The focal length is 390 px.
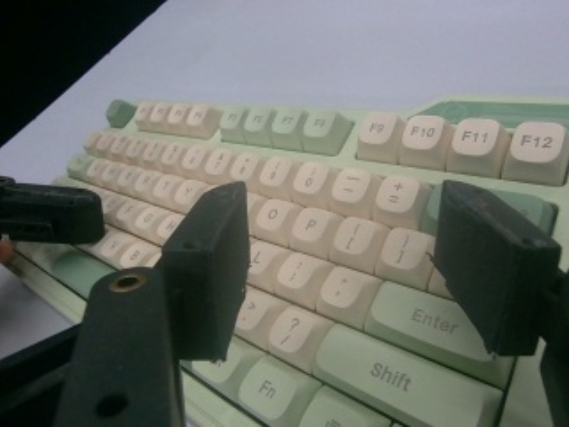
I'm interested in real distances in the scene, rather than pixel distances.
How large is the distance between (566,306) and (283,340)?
0.265ft

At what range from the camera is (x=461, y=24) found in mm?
233

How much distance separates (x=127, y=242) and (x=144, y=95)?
0.230 meters

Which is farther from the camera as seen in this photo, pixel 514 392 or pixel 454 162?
pixel 454 162

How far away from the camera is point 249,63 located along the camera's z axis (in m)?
0.325

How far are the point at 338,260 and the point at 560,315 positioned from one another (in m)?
0.076

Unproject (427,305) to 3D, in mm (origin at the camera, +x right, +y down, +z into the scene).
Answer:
(42, 27, 109)

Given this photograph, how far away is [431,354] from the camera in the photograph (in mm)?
104

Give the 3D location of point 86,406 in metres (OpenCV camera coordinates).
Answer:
(-0.023, 0.023, 0.048)

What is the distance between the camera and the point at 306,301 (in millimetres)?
131

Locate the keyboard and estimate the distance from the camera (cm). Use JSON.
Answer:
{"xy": [475, 145], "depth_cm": 12.5}

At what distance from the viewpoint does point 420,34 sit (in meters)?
0.245

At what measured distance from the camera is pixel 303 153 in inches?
6.89

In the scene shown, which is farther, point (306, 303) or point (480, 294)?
point (306, 303)

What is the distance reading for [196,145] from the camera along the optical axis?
0.208 metres

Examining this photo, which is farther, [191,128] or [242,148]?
[191,128]

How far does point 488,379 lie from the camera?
3.73 inches

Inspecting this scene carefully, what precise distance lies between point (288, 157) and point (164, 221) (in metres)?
0.066
